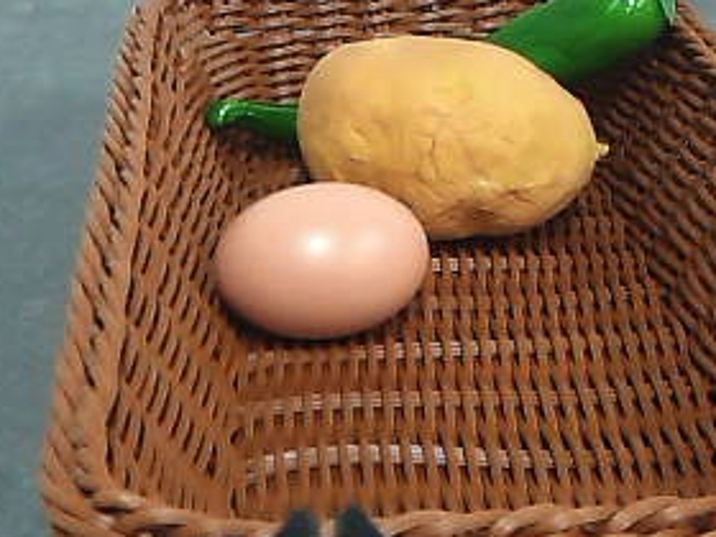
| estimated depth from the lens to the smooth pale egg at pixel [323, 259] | 0.312 metres |
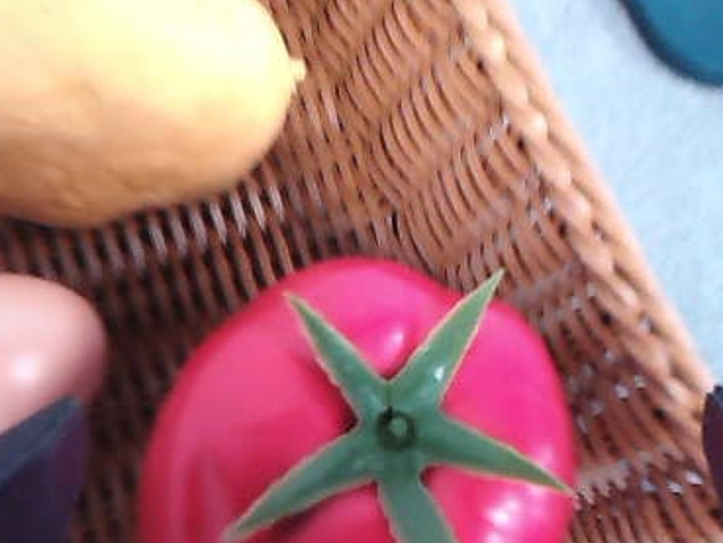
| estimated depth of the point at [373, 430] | 0.151 metres |
